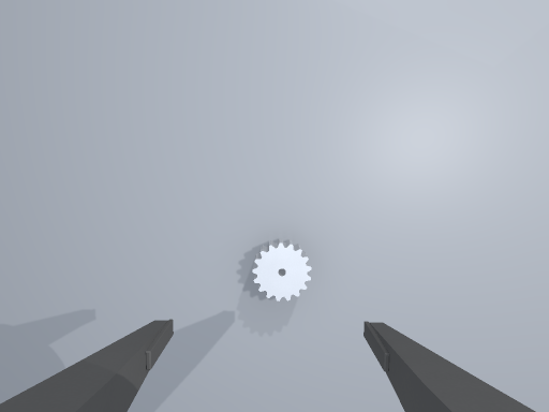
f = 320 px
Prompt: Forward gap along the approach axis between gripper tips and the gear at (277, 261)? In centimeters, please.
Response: Roughly 9.4 centimeters ahead of the tips.

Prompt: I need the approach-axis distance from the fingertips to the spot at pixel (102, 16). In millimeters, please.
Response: That'd be 120 millimeters.

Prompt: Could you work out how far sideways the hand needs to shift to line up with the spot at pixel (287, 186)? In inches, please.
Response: Probably 0.5 inches to the right.

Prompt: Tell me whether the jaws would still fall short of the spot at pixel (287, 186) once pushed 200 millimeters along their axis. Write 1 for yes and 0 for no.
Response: 0

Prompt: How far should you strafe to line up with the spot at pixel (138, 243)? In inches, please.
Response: 4.1 inches to the left to line up with the spot at pixel (138, 243).

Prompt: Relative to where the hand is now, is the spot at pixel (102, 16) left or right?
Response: Left for the spot at pixel (102, 16).

